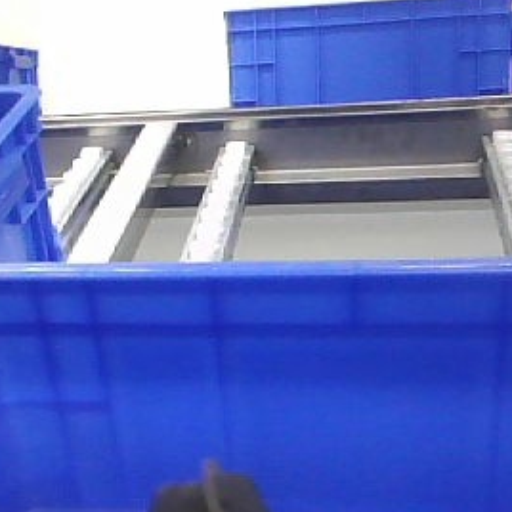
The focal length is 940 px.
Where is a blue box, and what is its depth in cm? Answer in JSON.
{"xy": [428, 46], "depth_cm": 142.7}
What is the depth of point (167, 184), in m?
1.119
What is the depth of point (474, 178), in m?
1.077
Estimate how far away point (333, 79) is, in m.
1.472
